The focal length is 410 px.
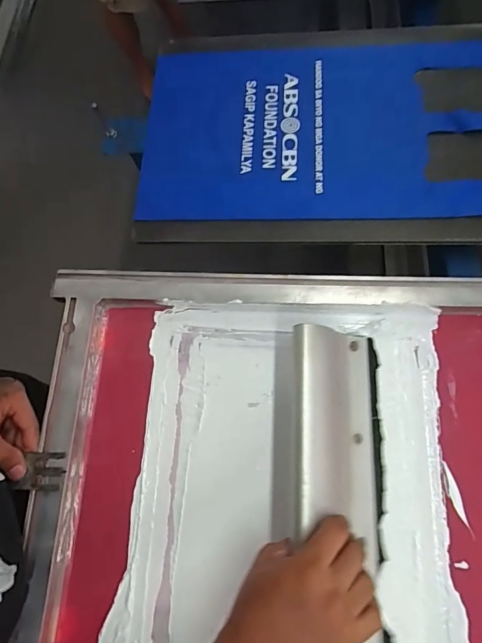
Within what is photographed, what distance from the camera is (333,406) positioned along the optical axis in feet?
1.466

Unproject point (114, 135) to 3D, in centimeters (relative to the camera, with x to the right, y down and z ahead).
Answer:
(-21.2, -31.4, 67.2)

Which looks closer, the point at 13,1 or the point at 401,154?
the point at 401,154

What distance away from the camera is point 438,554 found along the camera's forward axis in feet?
1.452

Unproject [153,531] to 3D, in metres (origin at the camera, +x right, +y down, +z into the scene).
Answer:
(-0.096, 0.231, 0.471)

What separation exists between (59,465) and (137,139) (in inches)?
19.09

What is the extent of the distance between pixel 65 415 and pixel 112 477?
0.627m

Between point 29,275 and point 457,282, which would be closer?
point 457,282

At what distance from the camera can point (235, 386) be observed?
0.508m

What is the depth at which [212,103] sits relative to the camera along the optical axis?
0.654 m

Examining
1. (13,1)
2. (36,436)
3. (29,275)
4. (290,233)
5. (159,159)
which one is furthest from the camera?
(13,1)

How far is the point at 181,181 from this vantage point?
645 mm

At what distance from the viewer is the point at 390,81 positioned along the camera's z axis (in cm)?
63.2

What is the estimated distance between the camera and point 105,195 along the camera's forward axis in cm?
176.3

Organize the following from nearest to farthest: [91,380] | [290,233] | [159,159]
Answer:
[91,380] < [290,233] < [159,159]

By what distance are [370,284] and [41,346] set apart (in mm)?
1506

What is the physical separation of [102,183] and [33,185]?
0.872ft

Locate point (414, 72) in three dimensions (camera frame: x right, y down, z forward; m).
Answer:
(0.284, -0.407, 0.629)

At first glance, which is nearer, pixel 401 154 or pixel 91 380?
pixel 91 380

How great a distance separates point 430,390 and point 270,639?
0.307 meters

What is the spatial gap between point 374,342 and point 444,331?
96mm

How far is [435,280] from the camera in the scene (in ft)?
1.648

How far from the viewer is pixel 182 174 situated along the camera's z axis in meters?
0.648
